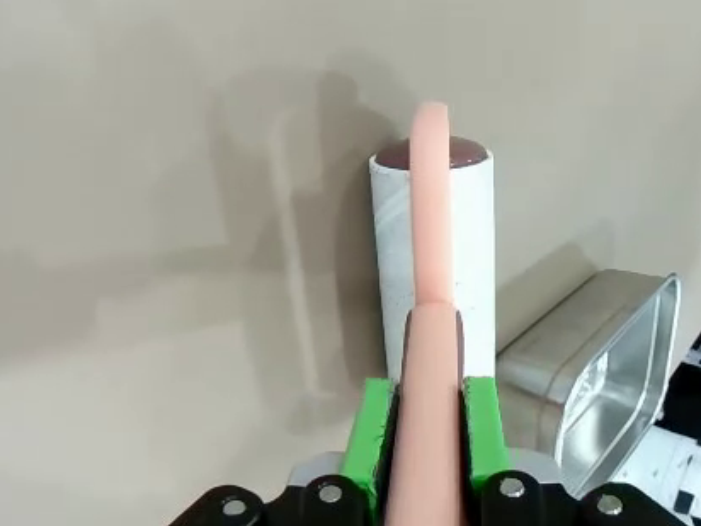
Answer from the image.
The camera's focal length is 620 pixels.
The pink plastic handle seen at <433, 234> is at a depth of 17.2cm.
In this image, the depth of the wide tan-brown matte table seen at <133, 91> is roughly 16.0cm.
The spot at <387, 314> is at a depth of 23.3cm.
Between the spot at <346, 57> and the spot at <579, 349>, the lens is nearest to the spot at <346, 57>.
